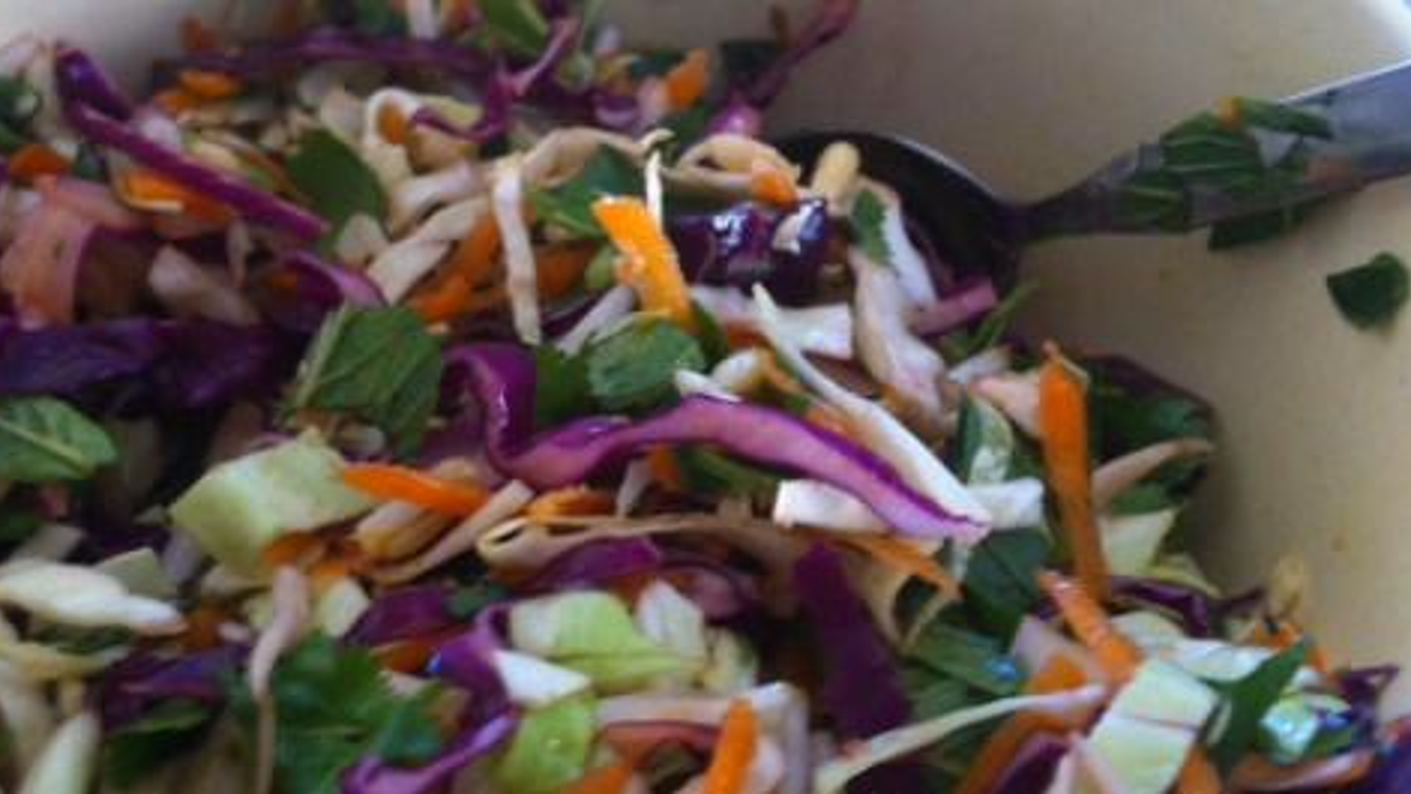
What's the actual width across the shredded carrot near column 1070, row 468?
Around 0.006 m.
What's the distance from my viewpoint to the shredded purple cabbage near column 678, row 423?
Around 0.368 m.
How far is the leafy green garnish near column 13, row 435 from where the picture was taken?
Around 0.375 m.
